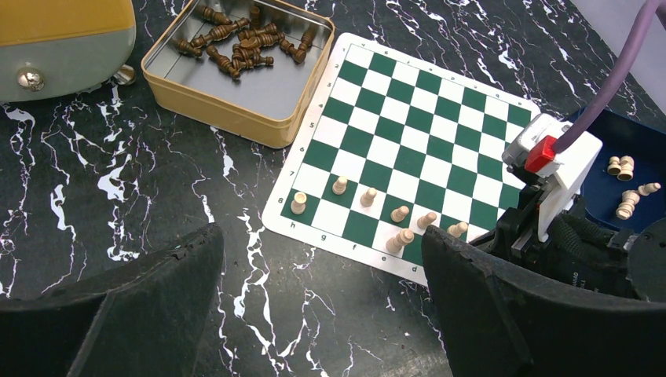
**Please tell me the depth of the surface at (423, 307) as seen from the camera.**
The surface at (423, 307) appears at a camera distance of 37.5 cm.

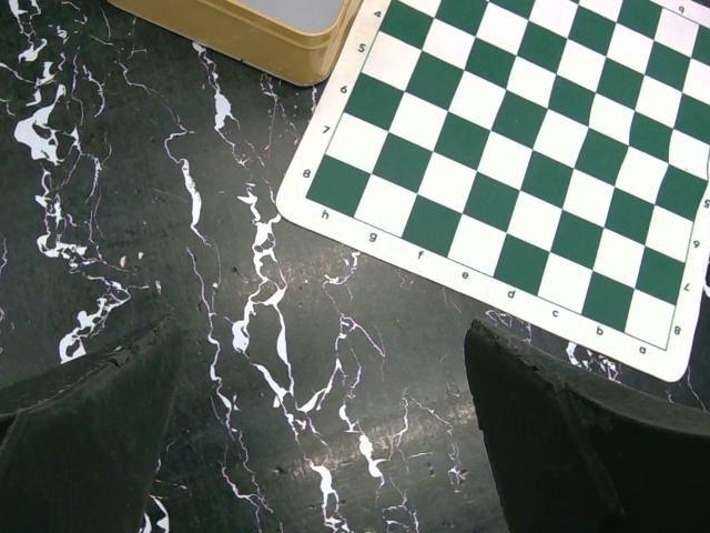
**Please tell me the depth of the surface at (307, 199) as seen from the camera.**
The surface at (307, 199) appears at a camera distance of 34.1 cm.

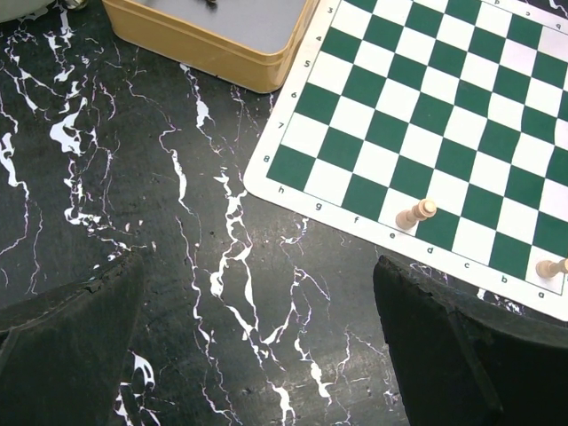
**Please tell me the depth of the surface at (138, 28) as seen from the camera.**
The surface at (138, 28) appears at a camera distance of 34.6 cm.

